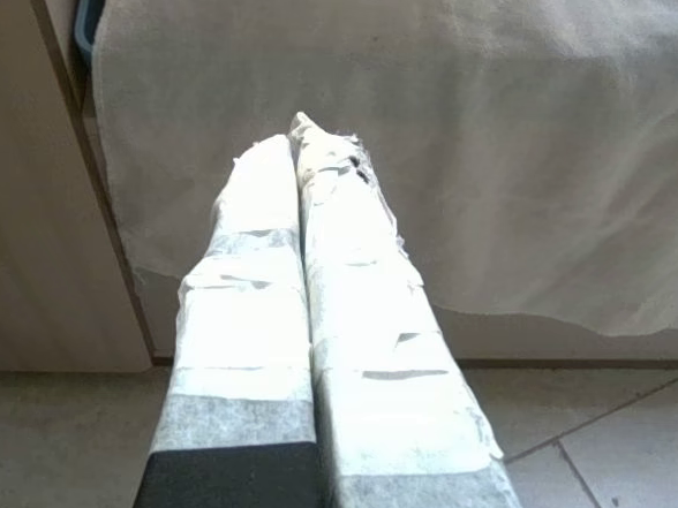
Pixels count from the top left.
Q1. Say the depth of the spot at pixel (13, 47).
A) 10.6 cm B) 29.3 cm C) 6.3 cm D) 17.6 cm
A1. B

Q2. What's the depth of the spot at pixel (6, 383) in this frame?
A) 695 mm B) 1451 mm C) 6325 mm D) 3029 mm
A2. A

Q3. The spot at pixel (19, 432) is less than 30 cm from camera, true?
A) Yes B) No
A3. B

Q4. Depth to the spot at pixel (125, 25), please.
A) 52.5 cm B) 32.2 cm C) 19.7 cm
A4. B

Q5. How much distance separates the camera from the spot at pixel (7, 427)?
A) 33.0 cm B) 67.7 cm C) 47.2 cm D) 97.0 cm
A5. B

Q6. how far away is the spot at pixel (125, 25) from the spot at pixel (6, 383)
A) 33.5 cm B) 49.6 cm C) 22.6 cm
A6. B

